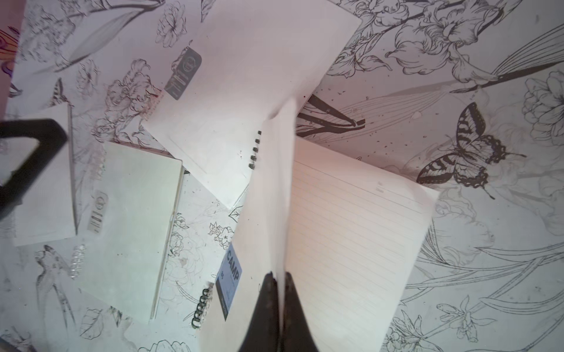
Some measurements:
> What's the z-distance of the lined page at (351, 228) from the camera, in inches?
~8.5 inches.
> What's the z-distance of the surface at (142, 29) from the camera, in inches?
~12.2 inches.
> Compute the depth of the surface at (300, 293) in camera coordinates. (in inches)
~9.2 inches.
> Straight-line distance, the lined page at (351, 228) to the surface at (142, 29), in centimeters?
~40.6 centimeters.
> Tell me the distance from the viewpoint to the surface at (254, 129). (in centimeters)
~24.7 centimeters.
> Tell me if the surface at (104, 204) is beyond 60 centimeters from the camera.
No.
